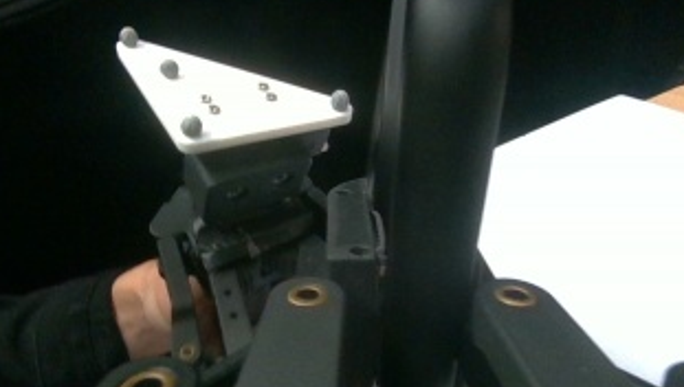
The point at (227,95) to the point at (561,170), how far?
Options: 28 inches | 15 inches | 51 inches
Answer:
15 inches
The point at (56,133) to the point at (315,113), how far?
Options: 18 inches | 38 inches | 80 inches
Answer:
38 inches
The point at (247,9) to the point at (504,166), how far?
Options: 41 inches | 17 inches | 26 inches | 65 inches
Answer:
26 inches
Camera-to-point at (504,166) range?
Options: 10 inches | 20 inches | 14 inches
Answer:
20 inches
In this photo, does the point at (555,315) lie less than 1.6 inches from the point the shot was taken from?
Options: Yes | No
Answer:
No
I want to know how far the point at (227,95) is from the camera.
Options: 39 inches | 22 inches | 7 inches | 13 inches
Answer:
7 inches
